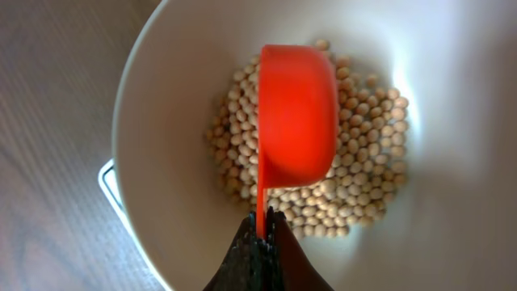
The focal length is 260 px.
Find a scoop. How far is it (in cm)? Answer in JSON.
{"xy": [296, 84], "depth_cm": 9.7}
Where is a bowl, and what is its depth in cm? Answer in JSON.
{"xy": [437, 47], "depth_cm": 11.2}
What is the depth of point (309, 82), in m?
0.098
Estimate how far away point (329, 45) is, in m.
0.145
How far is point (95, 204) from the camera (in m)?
0.226
